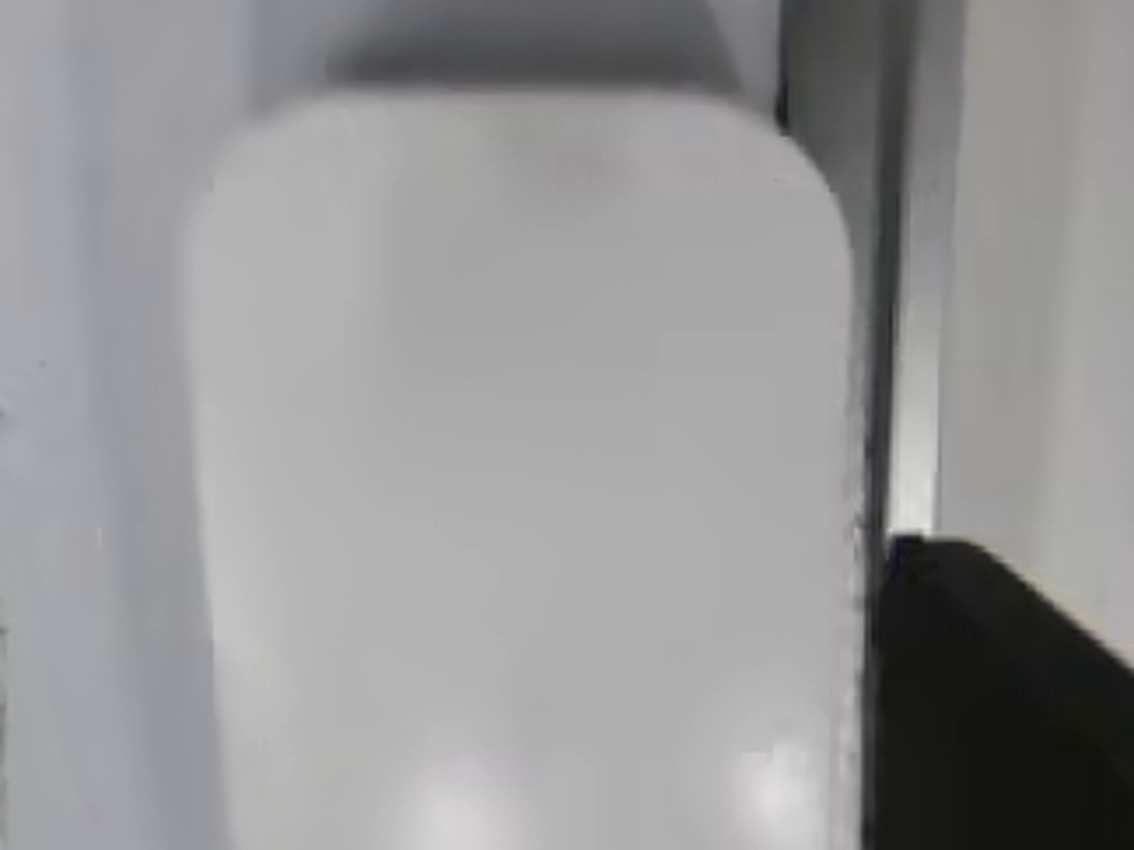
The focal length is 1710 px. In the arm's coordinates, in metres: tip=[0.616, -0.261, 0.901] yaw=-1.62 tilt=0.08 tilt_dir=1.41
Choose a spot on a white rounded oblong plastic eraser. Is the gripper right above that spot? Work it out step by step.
White rounded oblong plastic eraser: pixel (519, 341)
Going straight down, the gripper lands at: (453, 410)
Gap right in the image ≈ 0.007 m
Gap up in the image ≈ 0.007 m
Image right, in the arm's axes = (cos(yaw), sin(yaw)) = (cos(-1.62), sin(-1.62)) = (-0.049, -0.999)
Image up, in the arm's axes = (-sin(yaw), cos(yaw)) = (0.999, -0.049)
Move = gap right * image right + gap up * image up = 0.007 * (-0.049, -0.999) + 0.007 * (0.999, -0.049) = (0.007, -0.007) m
New position = tip + move = (0.616, -0.261) + (0.007, -0.007) = (0.623, -0.268) m
Distance to move = sqrt(0.007^2 + (-0.007)^2) = 0.010 m
Lined up (within 0.02 m)? 0.010 < 0.02, so yes
